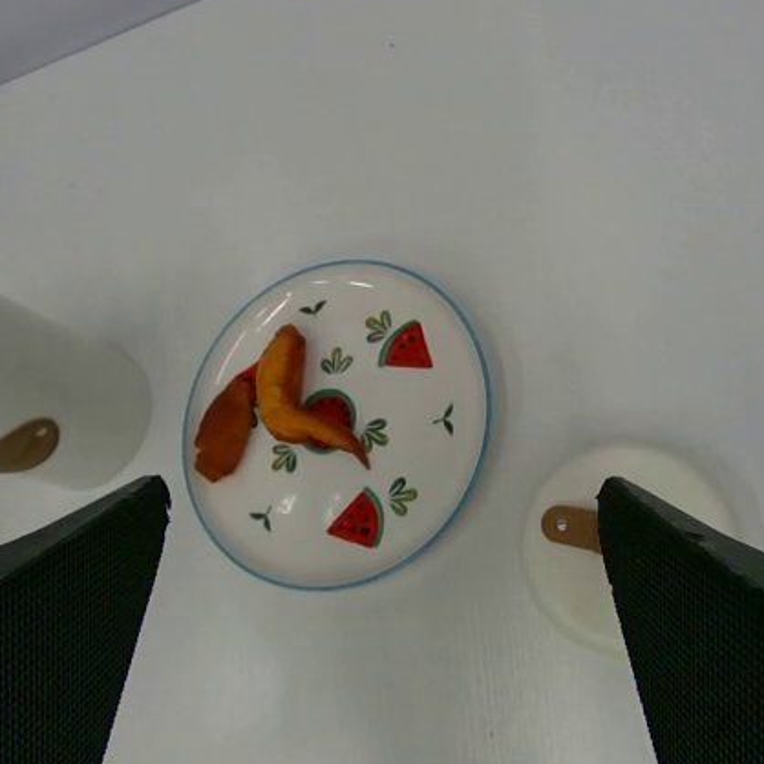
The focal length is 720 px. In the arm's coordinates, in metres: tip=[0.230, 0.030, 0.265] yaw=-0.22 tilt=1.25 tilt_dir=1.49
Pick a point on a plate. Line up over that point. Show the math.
Plate: at (441, 494)
Spot straight below the gripper: (554, 581)
Error right in the image ~ -0.062 m
Error up in the image ~ 0.051 m
Image right, in the arm's axes = (cos(yaw), sin(yaw)) = (cos(-0.22), sin(-0.22)) = (0.976, -0.218)
Image up, in the arm's axes = (-sin(yaw), cos(yaw)) = (0.218, 0.976)
Move = error right * image right + error up * image up = -0.062 * (0.976, -0.218) + 0.051 * (0.218, 0.976) = (-0.049, 0.063) m
Target = tip + move = (0.230, 0.030) + (-0.049, 0.063) = (0.181, 0.093) m
Distance to move = sqrt((-0.049)**2 + 0.063**2) = 0.080 m
Lined up before moving (within 0.02 m)? 0.080 >= 0.02, so no
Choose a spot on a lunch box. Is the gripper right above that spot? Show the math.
Lunch box: at (13, 403)
Spot straight below the gripper: (554, 581)
Error right in the image ~ -0.286 m
Error up in the image ~ 0.099 m
Image right, in the arm's axes = (cos(yaw), sin(yaw)) = (cos(-0.22), sin(-0.22)) = (0.976, -0.218)
Image up, in the arm's axes = (-sin(yaw), cos(yaw)) = (0.218, 0.976)
Move = error right * image right + error up * image up = -0.286 * (0.976, -0.218) + 0.099 * (0.218, 0.976) = (-0.258, 0.159) m
Target = tip + move = (0.230, 0.030) + (-0.258, 0.159) = (-0.028, 0.189) m
Distance to move = sqrt((-0.258)**2 + 0.159**2) = 0.303 m
Lined up (within 0.02 m)? 0.303 >= 0.02, so no
